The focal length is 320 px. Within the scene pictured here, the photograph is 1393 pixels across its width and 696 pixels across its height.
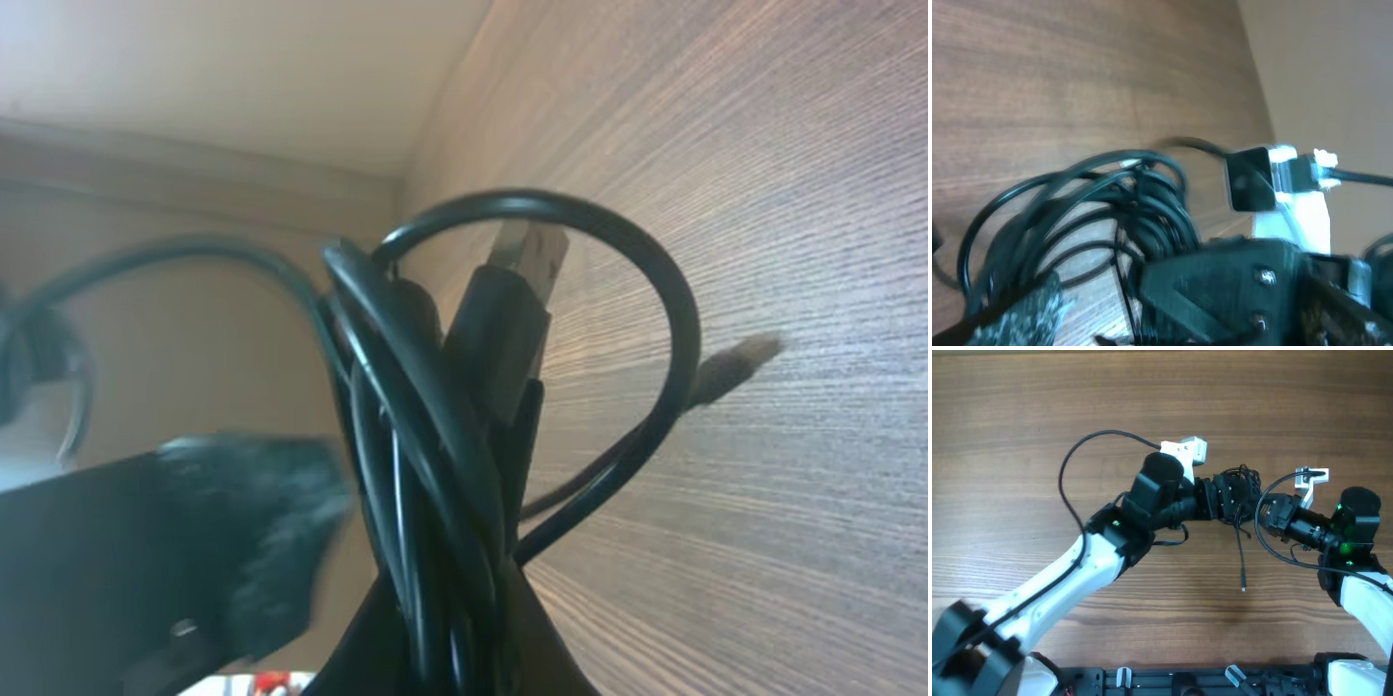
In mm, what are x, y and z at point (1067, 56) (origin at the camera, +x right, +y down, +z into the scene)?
(-97, -119, 336)

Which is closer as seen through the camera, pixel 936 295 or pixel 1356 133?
pixel 936 295

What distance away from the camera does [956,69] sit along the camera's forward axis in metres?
0.254

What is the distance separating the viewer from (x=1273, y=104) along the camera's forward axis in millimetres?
748

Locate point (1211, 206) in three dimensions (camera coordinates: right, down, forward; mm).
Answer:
(74, 50, 477)

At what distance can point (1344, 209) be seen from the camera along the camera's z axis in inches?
26.89

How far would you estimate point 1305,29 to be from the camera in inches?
26.81

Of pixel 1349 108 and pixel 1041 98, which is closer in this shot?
pixel 1041 98

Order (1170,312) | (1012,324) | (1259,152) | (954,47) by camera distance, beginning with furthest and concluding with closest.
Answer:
(954,47) → (1259,152) → (1170,312) → (1012,324)

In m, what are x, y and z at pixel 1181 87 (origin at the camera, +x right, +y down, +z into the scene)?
(0.028, -0.130, 0.485)

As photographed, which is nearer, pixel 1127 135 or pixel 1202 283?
pixel 1202 283

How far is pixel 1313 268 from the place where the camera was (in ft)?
0.528

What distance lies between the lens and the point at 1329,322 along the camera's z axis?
2.97 inches

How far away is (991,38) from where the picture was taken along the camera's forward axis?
27.9 cm

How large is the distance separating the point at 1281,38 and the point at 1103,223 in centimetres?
62.8

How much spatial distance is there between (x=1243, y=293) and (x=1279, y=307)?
0.019m

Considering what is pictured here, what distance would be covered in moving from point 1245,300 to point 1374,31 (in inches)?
27.02

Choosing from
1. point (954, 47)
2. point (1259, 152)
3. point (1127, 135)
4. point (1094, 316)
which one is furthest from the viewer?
point (1127, 135)

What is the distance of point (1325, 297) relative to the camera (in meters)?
0.077

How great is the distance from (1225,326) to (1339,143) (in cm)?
65.5

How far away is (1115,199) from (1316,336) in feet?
0.293

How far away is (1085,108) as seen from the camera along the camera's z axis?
1.111 feet

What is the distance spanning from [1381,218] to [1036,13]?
2.340ft
